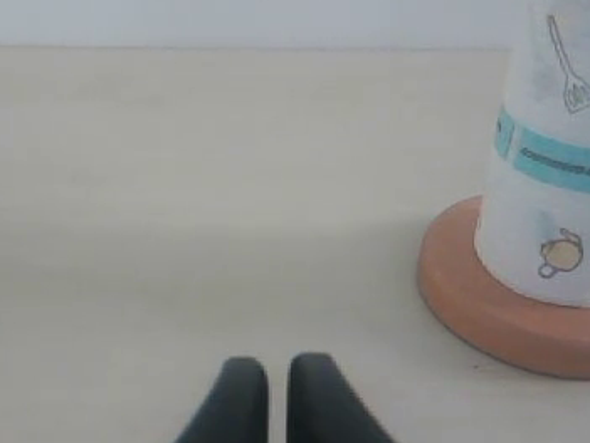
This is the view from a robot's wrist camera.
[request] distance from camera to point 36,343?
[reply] 0.382m
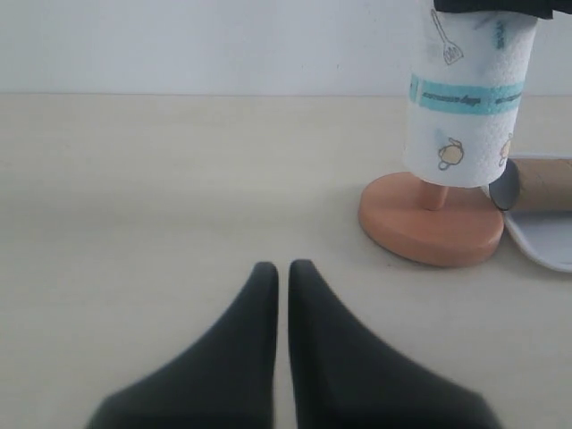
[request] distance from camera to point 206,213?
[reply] 0.433m
